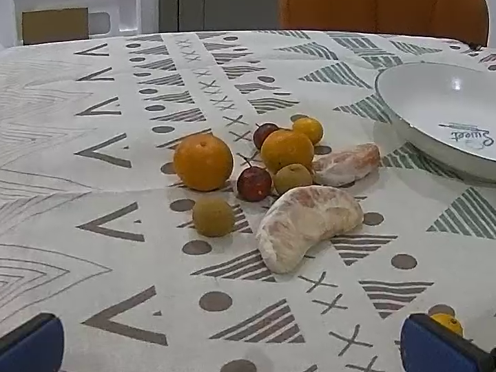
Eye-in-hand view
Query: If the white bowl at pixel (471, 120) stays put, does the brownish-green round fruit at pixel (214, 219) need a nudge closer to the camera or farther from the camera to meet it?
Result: farther
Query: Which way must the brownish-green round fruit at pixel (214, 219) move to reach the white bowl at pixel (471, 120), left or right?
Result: right
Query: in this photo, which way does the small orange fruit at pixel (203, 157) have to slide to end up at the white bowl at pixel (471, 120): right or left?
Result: right
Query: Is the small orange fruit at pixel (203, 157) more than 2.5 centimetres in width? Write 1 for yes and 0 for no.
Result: 1
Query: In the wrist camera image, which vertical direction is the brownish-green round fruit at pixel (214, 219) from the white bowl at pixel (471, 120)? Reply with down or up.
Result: down
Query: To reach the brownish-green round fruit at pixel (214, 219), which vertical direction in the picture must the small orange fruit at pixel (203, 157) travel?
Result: down
